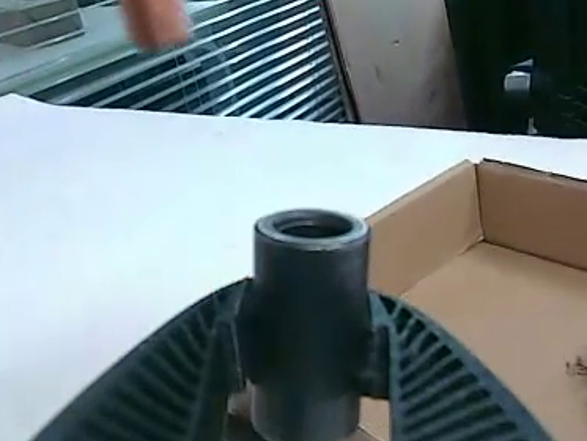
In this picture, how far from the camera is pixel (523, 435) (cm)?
approx. 8.9 cm
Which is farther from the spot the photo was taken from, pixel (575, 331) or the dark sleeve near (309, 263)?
pixel (575, 331)
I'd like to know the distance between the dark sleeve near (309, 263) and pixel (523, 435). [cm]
approx. 3.8 cm
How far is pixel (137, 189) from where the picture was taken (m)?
approx. 0.455 m
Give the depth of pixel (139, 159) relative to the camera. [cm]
approx. 50.0 cm
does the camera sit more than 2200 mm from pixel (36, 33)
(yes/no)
no
